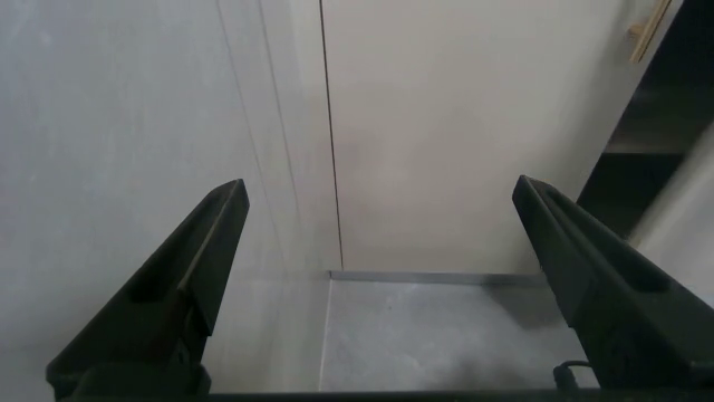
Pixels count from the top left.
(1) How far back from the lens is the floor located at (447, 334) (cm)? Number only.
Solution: 72.3
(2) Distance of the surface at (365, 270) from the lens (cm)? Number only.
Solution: 77.4
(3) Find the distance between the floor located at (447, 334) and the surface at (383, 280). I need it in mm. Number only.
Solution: 171
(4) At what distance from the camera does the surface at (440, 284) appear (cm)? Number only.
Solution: 78.9
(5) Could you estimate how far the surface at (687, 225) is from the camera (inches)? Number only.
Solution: 22.4
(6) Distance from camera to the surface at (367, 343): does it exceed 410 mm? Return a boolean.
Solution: true
